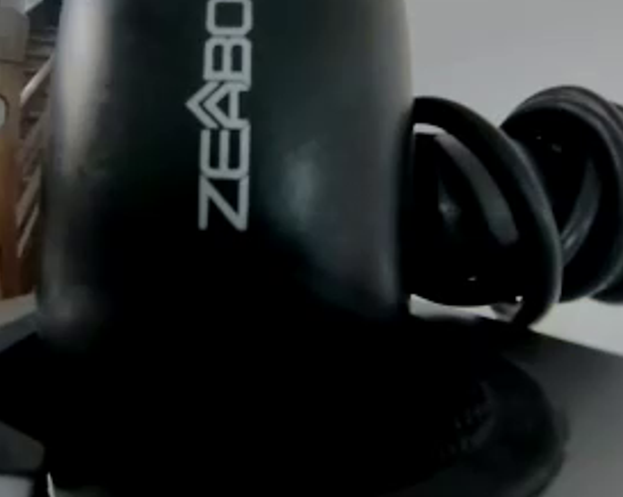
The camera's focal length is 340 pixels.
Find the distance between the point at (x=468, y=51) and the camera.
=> 78.8 cm
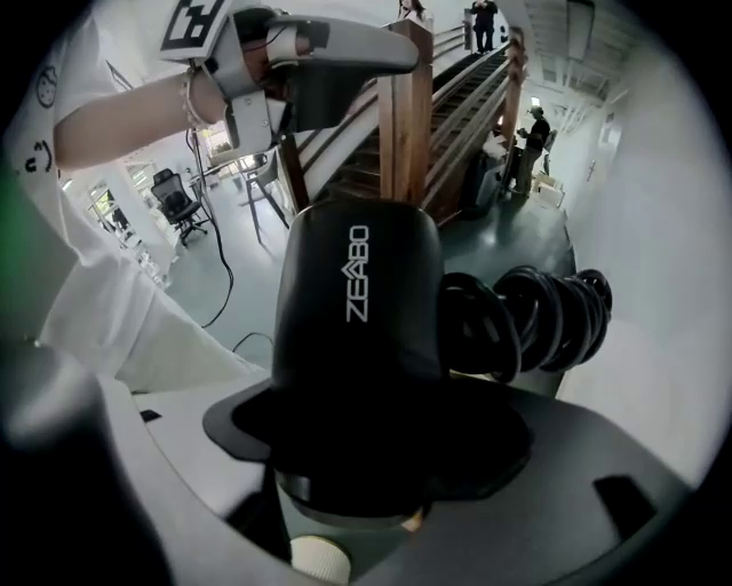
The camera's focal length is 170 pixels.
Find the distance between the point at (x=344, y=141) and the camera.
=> 165.7 cm
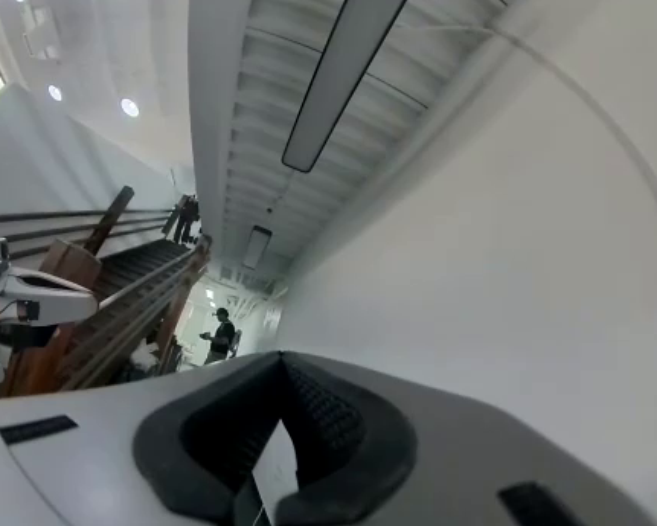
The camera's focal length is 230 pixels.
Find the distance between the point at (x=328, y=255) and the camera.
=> 208.6 cm
